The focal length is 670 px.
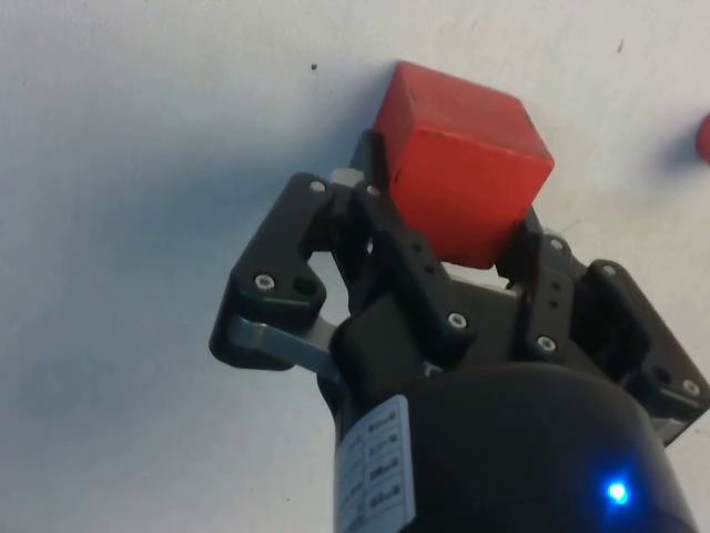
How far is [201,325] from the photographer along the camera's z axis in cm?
32.2

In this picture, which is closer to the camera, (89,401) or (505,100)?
(505,100)

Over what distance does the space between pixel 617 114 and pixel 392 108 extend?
0.098 metres

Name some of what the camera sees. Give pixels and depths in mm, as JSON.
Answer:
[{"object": "cube", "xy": [459, 161], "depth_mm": 209}]

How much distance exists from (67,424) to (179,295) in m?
0.110

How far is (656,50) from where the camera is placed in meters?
0.257

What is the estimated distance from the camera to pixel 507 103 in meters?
0.252

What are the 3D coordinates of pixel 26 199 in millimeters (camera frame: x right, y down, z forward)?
(-130, -31, 267)

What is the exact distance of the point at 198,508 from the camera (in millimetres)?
422

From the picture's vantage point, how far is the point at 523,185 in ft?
0.703

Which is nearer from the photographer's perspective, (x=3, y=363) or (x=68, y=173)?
(x=68, y=173)

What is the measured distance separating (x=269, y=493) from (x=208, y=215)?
21.1cm

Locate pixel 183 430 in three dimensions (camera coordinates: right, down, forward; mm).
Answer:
(-95, 83, 371)

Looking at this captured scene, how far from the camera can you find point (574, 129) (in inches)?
10.82

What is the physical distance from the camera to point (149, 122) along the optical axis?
252mm

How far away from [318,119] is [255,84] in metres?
0.027

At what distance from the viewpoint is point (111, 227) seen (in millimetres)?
280

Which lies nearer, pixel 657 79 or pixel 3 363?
pixel 657 79
